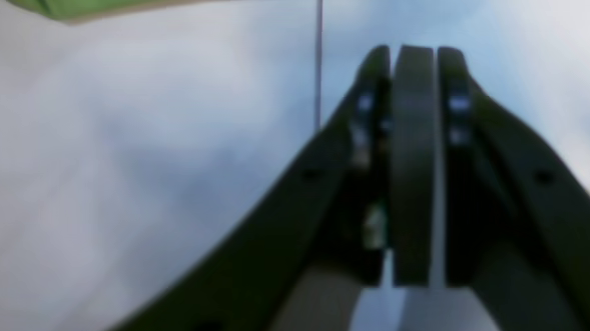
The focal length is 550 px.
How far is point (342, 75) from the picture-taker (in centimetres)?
17.0

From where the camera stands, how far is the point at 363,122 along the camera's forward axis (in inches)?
3.82

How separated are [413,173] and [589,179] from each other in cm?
8.0

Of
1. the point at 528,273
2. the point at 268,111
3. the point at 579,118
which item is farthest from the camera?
the point at 268,111

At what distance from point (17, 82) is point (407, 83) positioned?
0.560 ft

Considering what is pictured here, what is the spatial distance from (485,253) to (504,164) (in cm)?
1.8

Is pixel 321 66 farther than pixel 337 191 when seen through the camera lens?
Yes

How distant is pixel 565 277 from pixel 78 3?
0.610 ft

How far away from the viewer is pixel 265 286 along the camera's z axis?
0.221 feet

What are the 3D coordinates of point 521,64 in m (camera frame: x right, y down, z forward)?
(0.064, -0.029, 0.145)

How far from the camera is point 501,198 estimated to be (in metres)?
0.079

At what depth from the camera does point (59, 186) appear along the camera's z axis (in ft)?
0.719

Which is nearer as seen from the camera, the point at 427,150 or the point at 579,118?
the point at 427,150

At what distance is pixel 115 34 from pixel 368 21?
0.292ft

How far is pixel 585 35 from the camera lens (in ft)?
0.448

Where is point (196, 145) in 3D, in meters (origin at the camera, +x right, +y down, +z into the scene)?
(-0.030, -0.007, 0.194)

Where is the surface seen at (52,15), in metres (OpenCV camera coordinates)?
(-0.079, -0.051, 0.207)

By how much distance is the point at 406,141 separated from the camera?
91 millimetres

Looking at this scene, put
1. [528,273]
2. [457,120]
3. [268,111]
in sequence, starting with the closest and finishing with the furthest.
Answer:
[528,273] → [457,120] → [268,111]

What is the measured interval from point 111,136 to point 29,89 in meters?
0.037

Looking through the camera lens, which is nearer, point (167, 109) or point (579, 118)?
point (579, 118)

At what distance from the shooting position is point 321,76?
0.173m

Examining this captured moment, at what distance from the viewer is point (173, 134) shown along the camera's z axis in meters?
0.197
